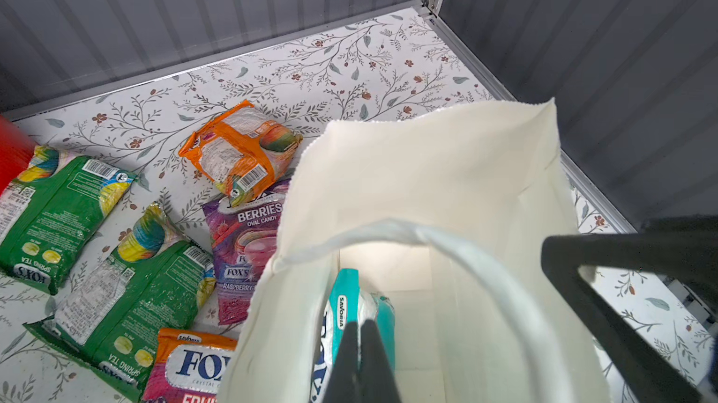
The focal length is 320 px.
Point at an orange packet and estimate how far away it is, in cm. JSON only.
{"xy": [242, 149], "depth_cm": 41.9}
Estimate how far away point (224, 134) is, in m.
0.44
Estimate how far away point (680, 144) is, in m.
0.42
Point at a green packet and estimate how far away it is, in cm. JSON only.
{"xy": [29, 236], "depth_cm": 35.4}
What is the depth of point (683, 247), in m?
0.08
